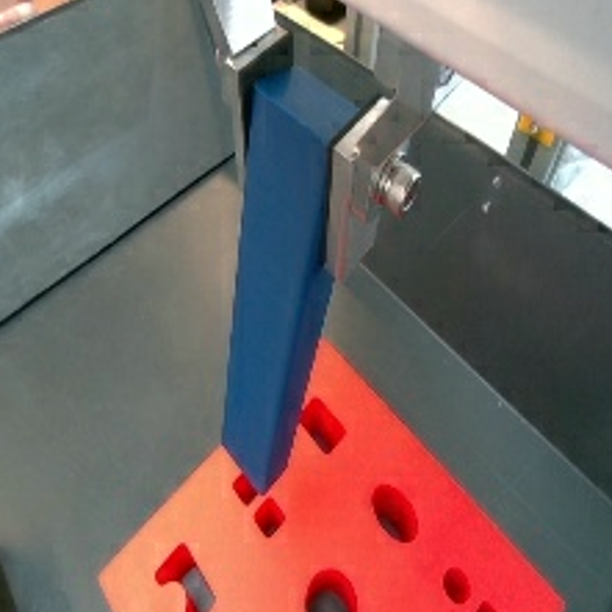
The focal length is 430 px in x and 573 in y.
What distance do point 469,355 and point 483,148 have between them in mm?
153

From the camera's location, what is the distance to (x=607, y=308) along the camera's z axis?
0.34 metres

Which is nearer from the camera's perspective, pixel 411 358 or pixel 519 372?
pixel 519 372

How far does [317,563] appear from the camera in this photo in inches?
11.97

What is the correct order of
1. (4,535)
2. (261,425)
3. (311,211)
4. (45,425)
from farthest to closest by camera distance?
(45,425)
(4,535)
(261,425)
(311,211)

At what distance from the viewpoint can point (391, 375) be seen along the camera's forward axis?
43.5 centimetres

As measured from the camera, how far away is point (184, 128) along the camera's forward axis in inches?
21.87

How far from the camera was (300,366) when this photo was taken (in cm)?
17.4

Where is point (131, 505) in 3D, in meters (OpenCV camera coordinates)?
(-0.151, 0.130, 0.366)

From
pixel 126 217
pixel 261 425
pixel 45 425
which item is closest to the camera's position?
pixel 261 425

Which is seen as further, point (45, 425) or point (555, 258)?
point (45, 425)

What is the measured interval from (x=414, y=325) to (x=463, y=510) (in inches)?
6.71

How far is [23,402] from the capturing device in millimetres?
408

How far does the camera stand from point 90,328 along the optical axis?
452mm

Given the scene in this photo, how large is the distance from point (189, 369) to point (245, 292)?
11.32 inches

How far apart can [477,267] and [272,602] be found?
11.00 inches

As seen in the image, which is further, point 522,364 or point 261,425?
point 522,364

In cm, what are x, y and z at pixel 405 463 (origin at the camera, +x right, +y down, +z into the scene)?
(7.7, 9.2, 34.1)

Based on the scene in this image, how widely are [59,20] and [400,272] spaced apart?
455 mm

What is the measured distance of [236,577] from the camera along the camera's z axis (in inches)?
11.71

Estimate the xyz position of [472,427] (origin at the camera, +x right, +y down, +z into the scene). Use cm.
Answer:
(15.4, 8.5, 41.1)

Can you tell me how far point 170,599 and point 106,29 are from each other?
490 millimetres

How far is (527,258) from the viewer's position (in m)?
0.38
